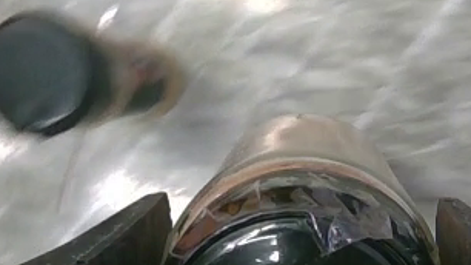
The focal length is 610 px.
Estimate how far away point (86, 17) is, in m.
0.298
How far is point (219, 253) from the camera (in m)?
0.121
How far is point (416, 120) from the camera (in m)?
0.294
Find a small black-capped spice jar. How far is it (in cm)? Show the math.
Location: (56, 77)
Opposite edges: (62, 131), (93, 36)
Span in the image = √((93 − 62)² + (131 − 36)²) = 100 px
Actual span ≈ 3.3 cm
Distance from the camera = focal length × actual span ÷ span in the image = 610 × 3.3 ÷ 100 = 20.1 cm
